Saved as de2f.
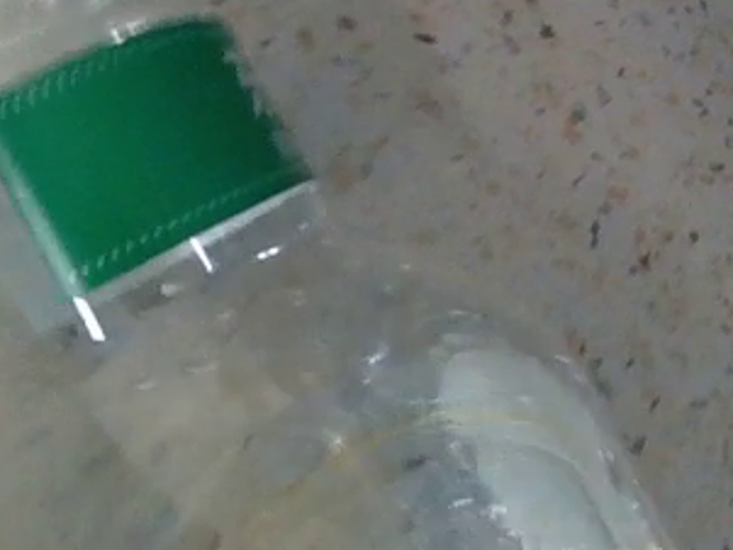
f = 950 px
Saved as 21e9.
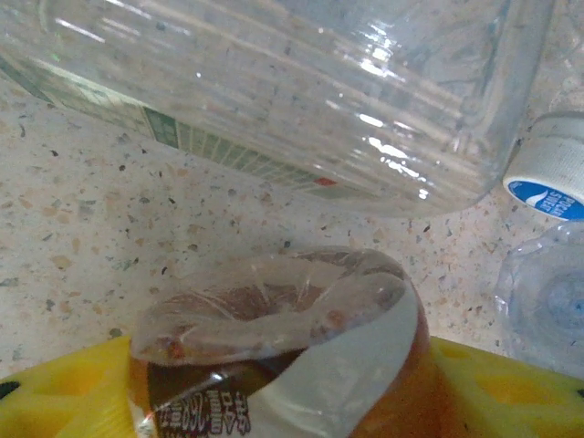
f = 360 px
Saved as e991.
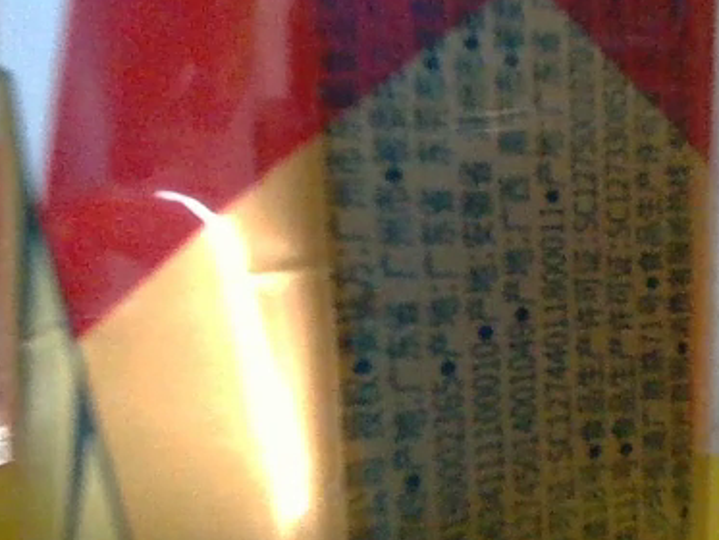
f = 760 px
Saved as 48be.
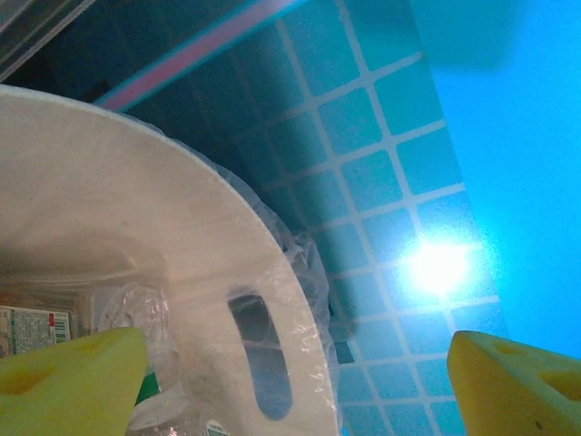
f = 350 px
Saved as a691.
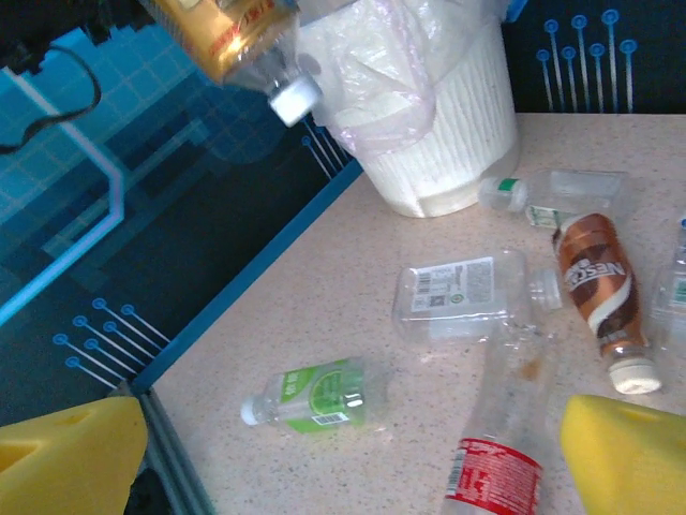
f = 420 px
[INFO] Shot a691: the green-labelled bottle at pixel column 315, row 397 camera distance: 41.5 cm.
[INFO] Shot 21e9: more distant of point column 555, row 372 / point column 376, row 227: Point column 376, row 227.
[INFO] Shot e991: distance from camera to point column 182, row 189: 5.4 cm.
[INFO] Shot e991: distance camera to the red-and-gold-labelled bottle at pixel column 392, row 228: 5.4 cm.
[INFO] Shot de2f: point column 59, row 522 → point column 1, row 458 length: 1.1 cm.
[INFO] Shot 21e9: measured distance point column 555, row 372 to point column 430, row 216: 6.3 cm.
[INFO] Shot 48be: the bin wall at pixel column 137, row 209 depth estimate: 18.0 cm.
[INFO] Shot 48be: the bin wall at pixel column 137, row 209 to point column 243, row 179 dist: 8.1 cm.
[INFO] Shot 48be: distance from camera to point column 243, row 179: 24.3 cm.
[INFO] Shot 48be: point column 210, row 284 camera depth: 22.3 cm.
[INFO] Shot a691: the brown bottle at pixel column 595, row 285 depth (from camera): 35.8 cm.
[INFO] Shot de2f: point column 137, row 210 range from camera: 9.3 cm.
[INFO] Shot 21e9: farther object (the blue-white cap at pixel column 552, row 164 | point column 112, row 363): The blue-white cap at pixel column 552, row 164.
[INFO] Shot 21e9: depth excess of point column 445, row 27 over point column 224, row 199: 2.3 cm.
